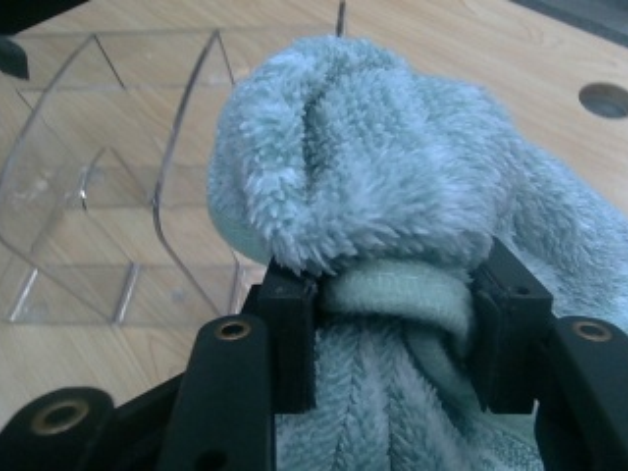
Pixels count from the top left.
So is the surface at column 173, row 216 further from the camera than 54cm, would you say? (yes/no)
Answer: no
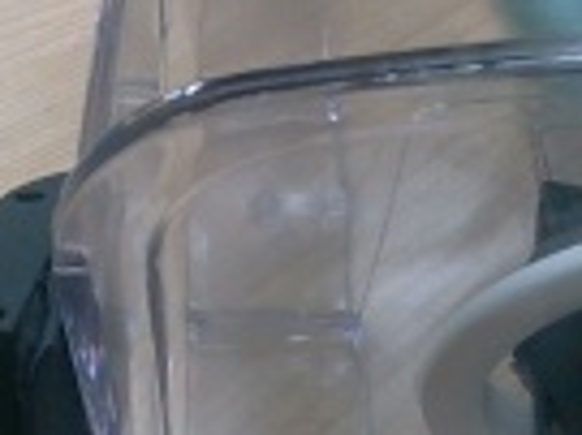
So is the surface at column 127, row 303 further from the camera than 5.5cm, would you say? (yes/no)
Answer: yes
